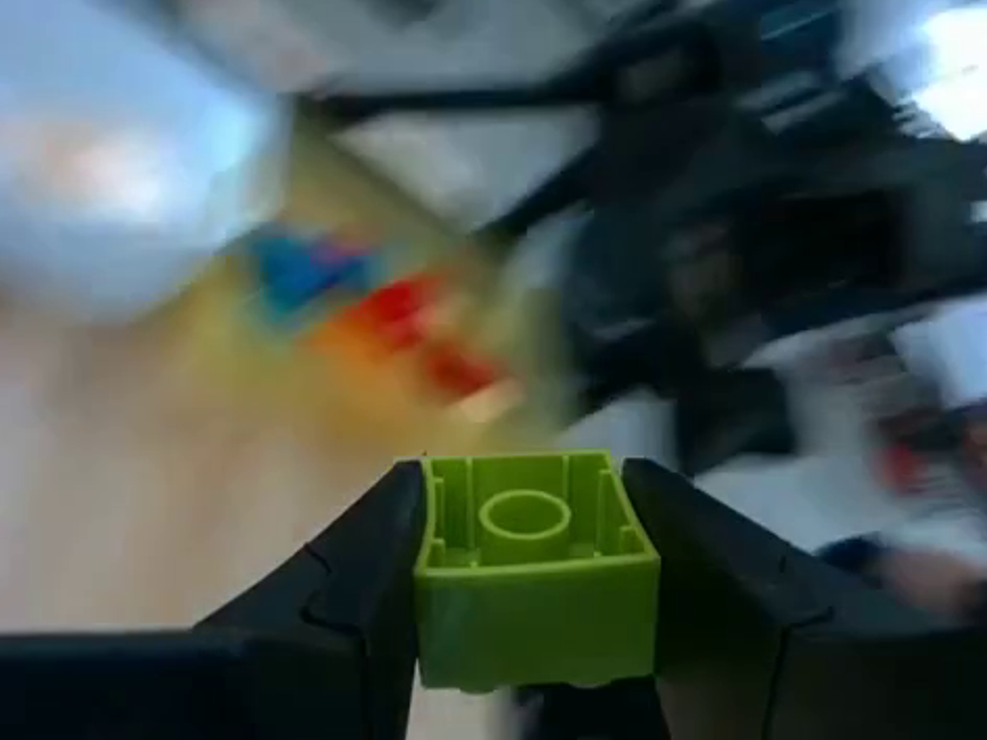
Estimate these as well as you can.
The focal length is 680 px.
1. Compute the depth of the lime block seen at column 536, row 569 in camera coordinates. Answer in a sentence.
The lime block seen at column 536, row 569 is at a depth of 0.081 metres.
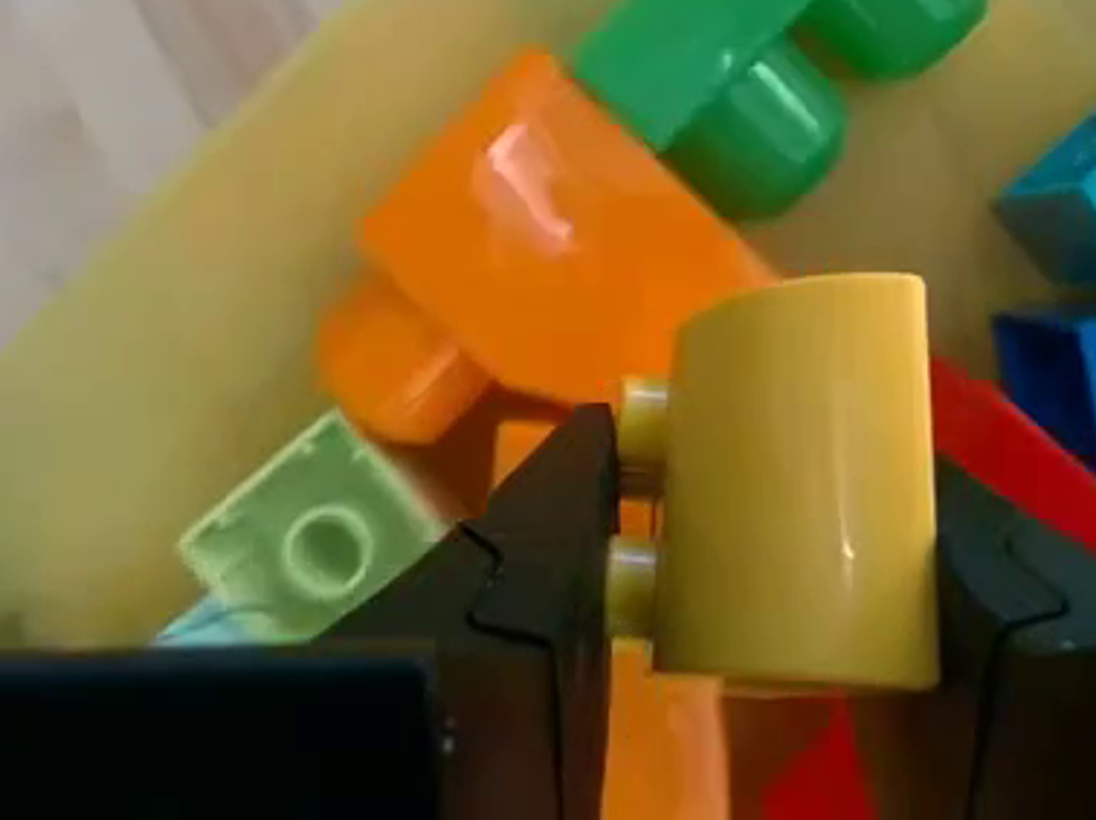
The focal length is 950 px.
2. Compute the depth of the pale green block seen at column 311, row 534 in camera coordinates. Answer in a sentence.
The pale green block seen at column 311, row 534 is at a depth of 0.139 metres.
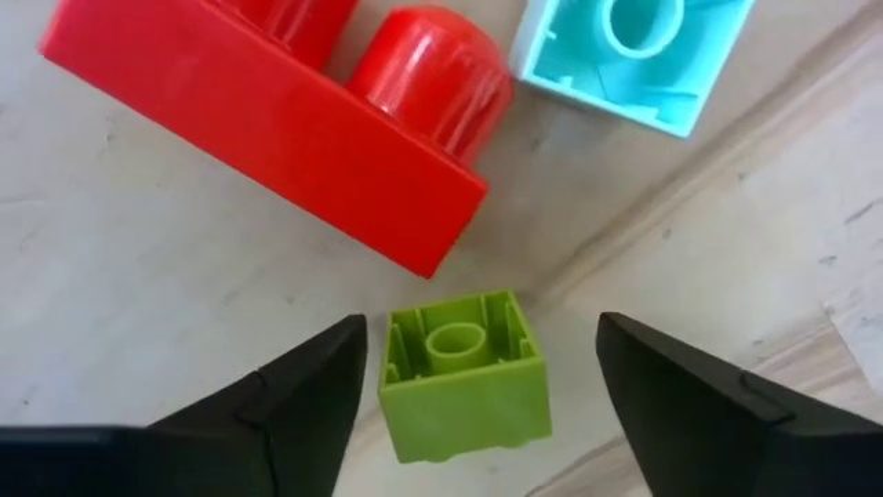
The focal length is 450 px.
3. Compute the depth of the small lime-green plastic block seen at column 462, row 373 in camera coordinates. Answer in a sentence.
The small lime-green plastic block seen at column 462, row 373 is at a depth of 0.087 metres.
